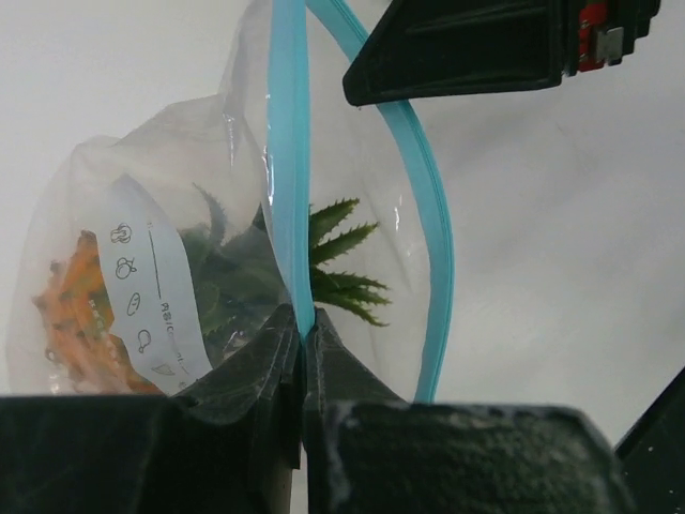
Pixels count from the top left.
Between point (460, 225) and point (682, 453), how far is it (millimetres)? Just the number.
228
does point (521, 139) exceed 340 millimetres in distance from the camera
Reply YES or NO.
YES
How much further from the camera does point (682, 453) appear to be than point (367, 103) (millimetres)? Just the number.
154
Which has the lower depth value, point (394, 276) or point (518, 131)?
point (394, 276)
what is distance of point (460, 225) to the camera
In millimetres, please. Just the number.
388
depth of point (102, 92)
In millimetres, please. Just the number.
377
